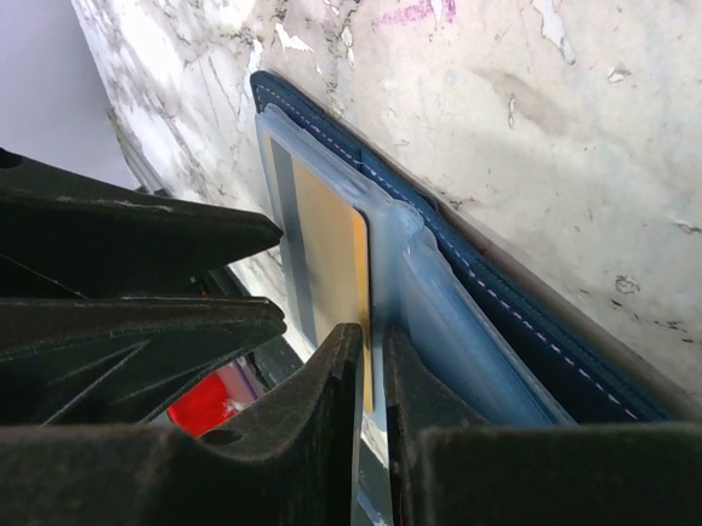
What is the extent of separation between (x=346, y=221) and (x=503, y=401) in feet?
0.193

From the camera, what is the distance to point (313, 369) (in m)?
0.107

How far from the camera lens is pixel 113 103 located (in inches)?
22.09

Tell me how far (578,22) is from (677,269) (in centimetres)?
3.5

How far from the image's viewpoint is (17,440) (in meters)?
0.035

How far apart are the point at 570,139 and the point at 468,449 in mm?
57

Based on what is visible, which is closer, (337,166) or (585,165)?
(585,165)

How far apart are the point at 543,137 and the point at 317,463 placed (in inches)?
2.31

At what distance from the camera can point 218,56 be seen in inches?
7.83

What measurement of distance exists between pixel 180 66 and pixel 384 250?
18.2 centimetres

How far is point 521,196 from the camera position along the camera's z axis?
8.8 cm

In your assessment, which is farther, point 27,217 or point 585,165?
point 27,217

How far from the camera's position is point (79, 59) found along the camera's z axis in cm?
58.6

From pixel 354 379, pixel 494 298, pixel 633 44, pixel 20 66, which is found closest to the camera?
pixel 633 44

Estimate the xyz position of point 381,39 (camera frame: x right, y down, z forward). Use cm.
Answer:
(0.6, -4.5, 10.5)

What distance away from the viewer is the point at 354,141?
130 mm

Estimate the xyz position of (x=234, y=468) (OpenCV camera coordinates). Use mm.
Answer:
(-9, 17, 43)

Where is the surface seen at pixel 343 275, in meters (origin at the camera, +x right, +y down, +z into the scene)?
(-0.002, 0.004, 0.147)

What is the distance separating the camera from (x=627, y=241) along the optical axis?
0.072m

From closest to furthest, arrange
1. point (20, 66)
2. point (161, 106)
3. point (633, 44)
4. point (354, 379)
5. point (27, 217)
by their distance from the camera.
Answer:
point (633, 44)
point (354, 379)
point (27, 217)
point (161, 106)
point (20, 66)

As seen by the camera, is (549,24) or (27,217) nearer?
(549,24)

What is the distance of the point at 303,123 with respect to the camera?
0.145m

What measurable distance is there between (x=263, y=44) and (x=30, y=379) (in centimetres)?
11.6
